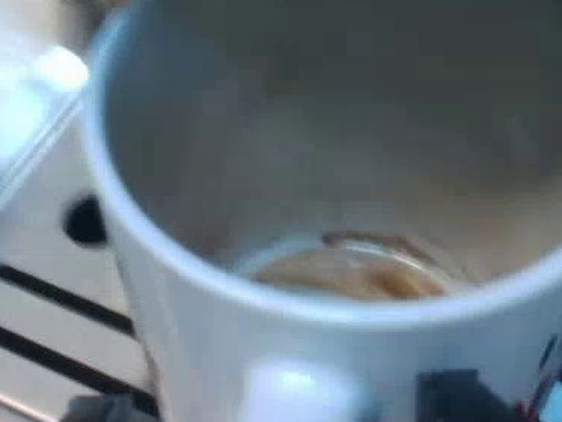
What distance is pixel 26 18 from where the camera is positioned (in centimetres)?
37.6

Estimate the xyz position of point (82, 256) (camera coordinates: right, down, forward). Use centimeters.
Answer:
(-5.0, 1.2, 23.0)

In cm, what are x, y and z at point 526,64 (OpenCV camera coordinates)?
(4.0, -2.4, 15.2)

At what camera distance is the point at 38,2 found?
382mm

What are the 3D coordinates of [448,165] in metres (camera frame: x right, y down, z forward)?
(0.032, -0.009, 0.176)

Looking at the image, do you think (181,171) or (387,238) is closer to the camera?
(181,171)

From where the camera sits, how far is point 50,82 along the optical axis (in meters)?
0.273

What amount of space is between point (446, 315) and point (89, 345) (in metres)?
0.121

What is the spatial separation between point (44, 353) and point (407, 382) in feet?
0.385

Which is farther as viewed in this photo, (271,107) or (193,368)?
(271,107)

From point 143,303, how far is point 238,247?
0.060m

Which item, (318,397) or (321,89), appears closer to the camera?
(318,397)

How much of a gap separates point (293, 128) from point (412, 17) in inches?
1.30

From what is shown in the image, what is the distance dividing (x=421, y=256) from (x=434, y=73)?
0.047 meters

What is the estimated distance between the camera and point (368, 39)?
0.162 metres

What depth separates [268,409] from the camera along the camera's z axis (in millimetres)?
116

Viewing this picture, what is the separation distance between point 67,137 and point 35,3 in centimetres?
14.7

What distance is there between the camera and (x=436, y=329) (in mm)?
114

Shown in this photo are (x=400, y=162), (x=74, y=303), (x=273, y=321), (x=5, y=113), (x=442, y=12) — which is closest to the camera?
(x=273, y=321)

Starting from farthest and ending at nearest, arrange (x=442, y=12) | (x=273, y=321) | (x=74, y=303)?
(x=74, y=303)
(x=442, y=12)
(x=273, y=321)

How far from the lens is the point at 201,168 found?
171mm

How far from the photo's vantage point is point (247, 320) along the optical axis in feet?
0.383

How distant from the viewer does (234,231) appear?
190 mm
